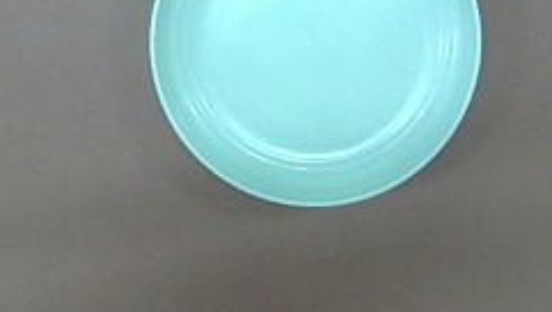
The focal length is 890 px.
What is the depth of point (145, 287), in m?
0.576
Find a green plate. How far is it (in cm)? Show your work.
Pixel: (317, 28)
Edges: (150, 41), (479, 41)
Apparent size = 479 - 150 = 329 px
Actual size ≈ 19.7 cm
Depth = focal length · actual size / apparent size = 890 · 19.7 / 329 = 53.3 cm
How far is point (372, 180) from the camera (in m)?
0.543
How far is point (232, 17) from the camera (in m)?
0.548
